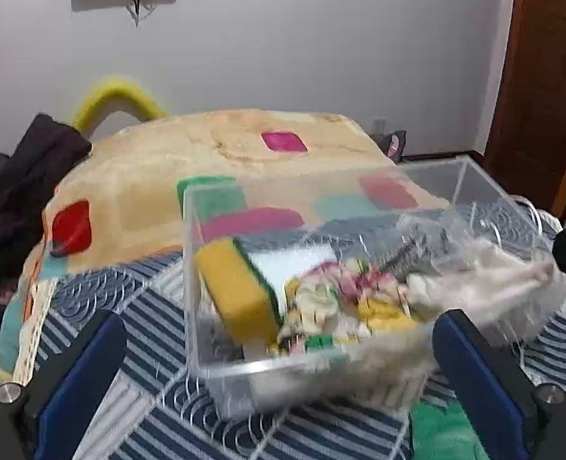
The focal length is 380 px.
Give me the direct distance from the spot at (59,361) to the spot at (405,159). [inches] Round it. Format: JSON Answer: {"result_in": 87}
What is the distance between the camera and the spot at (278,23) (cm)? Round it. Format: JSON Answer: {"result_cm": 143}
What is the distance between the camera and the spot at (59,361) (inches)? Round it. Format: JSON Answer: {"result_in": 3}
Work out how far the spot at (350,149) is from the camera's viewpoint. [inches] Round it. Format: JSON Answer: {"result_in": 33}
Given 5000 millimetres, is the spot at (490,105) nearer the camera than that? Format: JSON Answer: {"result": true}
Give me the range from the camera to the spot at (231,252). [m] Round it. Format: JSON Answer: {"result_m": 0.23}
